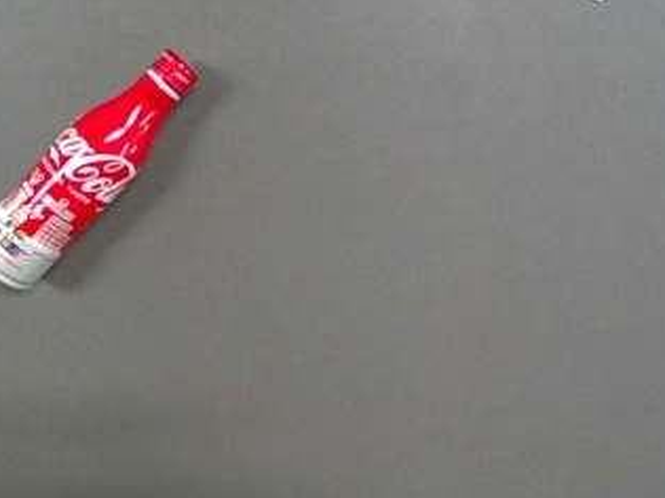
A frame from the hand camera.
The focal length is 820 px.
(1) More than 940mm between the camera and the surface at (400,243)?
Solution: No.
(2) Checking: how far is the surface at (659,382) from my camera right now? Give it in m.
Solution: Roughly 0.597m.
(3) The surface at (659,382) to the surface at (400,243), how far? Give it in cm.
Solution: roughly 22.1cm
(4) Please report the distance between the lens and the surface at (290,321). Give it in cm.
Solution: 58.9cm or so.
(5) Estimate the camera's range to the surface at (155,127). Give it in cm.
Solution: It's about 55.2cm away.
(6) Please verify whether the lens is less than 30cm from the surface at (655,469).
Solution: No.
